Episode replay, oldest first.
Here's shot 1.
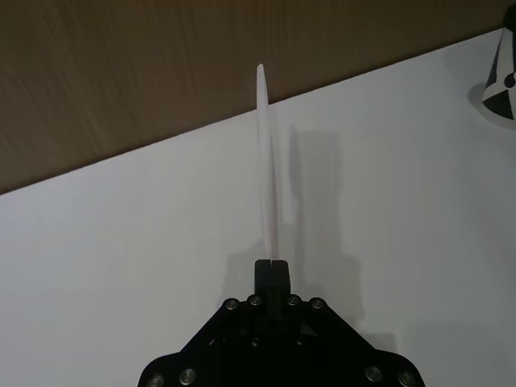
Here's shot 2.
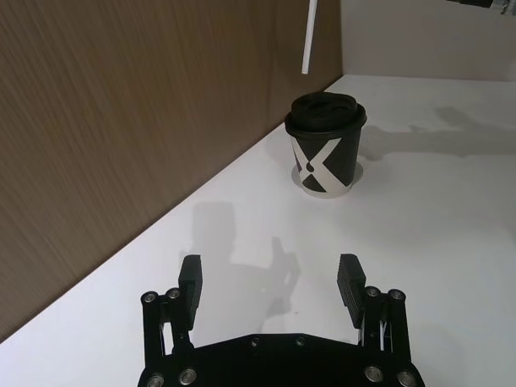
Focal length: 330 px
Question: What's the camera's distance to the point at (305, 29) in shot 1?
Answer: about 36.1 cm

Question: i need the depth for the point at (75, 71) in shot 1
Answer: about 28.2 cm

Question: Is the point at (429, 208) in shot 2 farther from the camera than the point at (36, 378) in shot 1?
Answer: yes

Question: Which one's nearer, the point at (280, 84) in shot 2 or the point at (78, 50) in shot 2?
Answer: the point at (78, 50) in shot 2

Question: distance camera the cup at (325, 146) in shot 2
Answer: about 35.7 cm

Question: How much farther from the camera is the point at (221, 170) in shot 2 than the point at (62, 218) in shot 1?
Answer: 22.8 cm

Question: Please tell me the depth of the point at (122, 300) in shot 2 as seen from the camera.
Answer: about 33.3 cm

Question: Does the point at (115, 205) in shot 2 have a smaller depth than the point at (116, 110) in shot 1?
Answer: no

